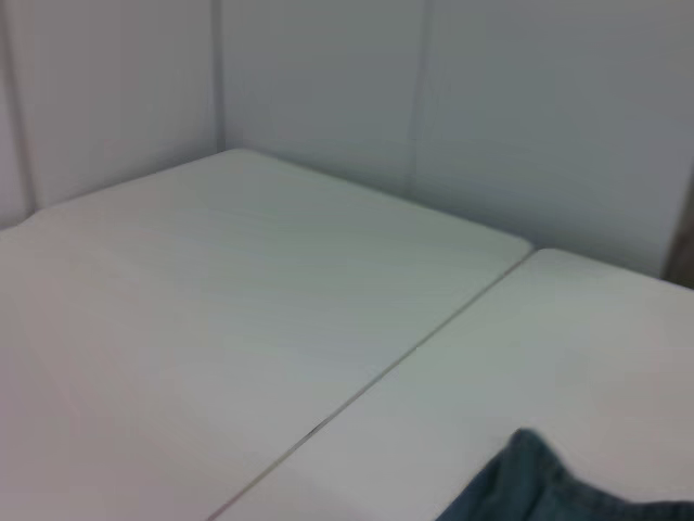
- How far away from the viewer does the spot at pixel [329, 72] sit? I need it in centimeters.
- roughly 106.2 centimeters
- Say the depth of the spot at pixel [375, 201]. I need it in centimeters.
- roughly 102.0 centimeters
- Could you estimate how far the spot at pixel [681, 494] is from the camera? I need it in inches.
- roughly 20.6 inches
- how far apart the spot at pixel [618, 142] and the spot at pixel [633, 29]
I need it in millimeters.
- roughly 139 millimeters
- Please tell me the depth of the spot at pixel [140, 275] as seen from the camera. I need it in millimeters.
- roughly 797 millimeters
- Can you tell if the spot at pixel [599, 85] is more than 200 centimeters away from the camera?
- no
